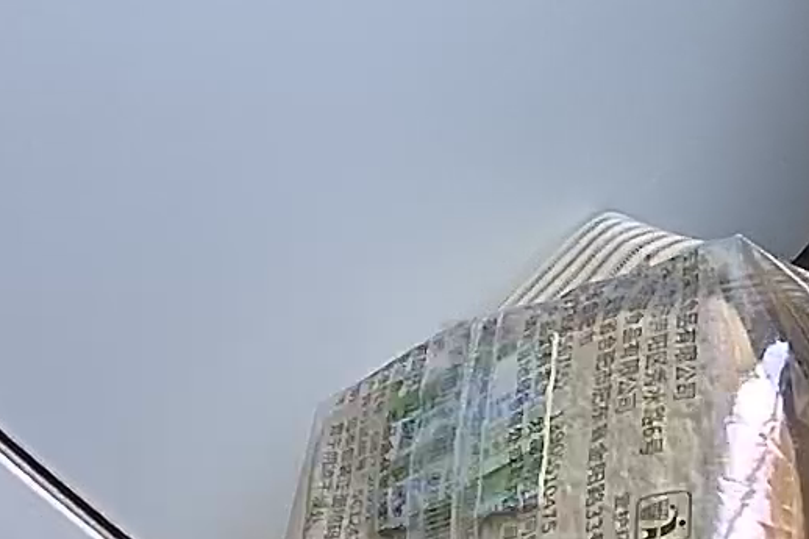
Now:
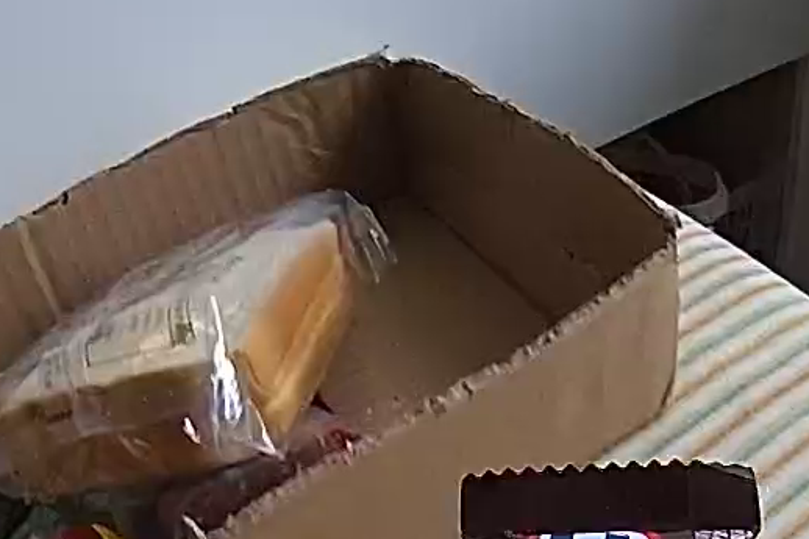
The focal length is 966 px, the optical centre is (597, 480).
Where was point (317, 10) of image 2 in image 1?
[494, 187]
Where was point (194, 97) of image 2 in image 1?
[387, 340]
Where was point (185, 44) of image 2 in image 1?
[354, 285]
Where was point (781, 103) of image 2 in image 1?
out of view
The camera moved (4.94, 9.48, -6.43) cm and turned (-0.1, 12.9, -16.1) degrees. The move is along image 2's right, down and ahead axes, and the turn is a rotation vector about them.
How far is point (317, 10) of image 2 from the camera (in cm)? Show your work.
Match in image 1: (494, 187)
Lens distortion: too large to triangulate
Depth: about 41.8 cm
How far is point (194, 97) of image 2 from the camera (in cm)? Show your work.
Match in image 1: (387, 340)
Lens distortion: too large to triangulate
Depth: about 40.4 cm
